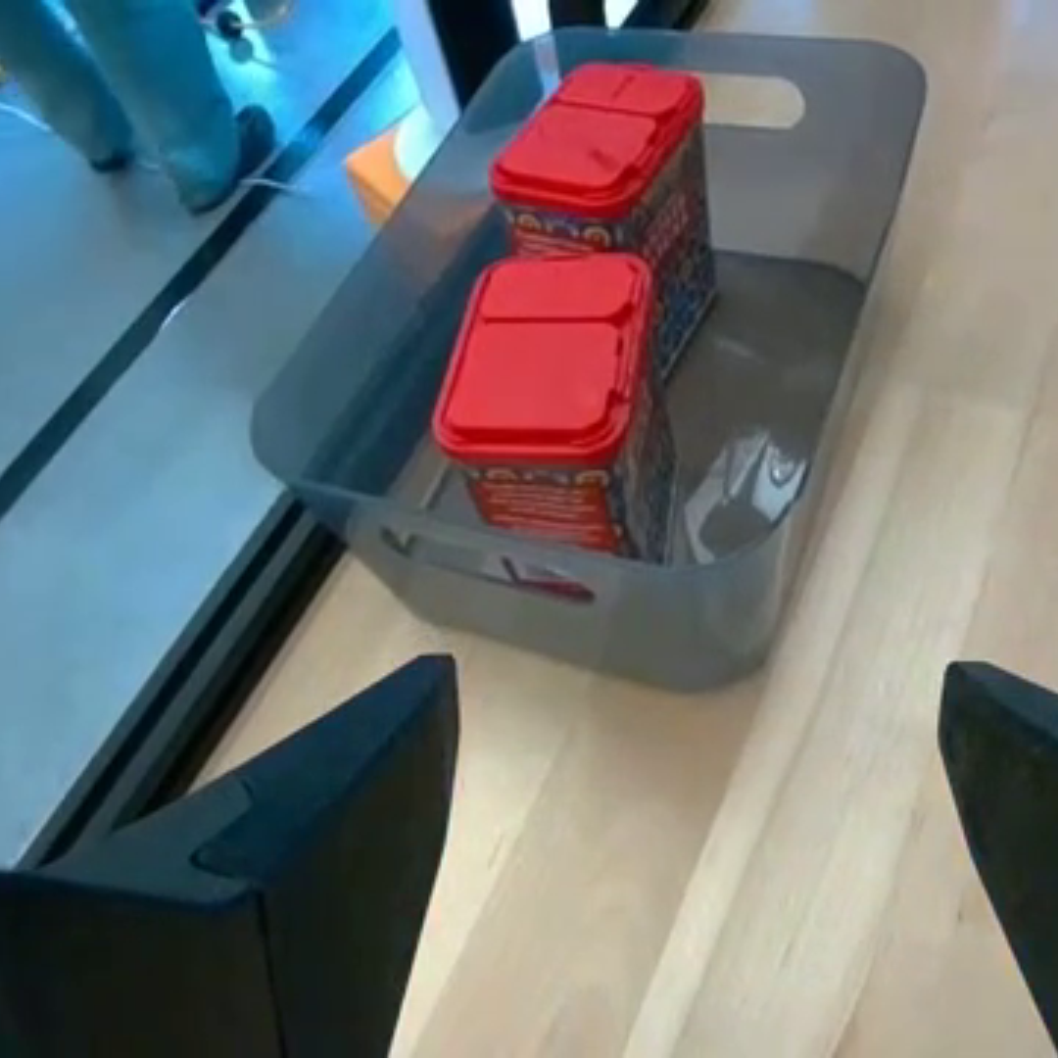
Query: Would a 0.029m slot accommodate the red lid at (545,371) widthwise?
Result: no
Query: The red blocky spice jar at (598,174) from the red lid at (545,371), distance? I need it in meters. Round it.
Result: 0.07m
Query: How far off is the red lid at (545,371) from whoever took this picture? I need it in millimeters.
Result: 231mm
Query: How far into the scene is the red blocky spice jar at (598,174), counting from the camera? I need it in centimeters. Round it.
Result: 27cm
